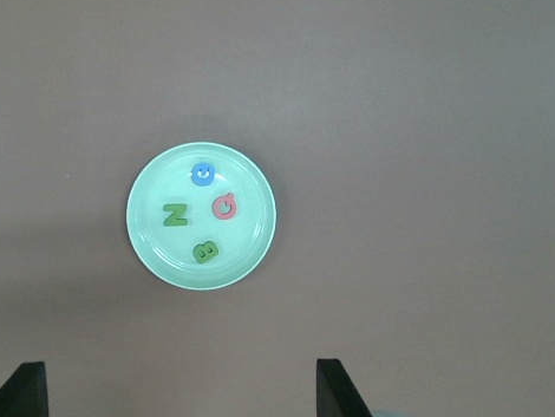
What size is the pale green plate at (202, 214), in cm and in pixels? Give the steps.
Physical size: about 19.9 cm
Edge pixels: (126, 216), (275, 216)
Size in pixels = 275 - 126 = 149 px
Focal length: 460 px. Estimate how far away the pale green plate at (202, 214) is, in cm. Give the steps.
Depth = focal length * physical size / size in pixels = 460 * 19.9 / 149 = 61.4 cm
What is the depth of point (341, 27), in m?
0.603
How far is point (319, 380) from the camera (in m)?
0.141
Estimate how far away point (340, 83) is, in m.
0.612
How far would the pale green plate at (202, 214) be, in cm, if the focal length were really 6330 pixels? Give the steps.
Depth = focal length * physical size / size in pixels = 6330 * 19.9 / 149 = 845.4 cm
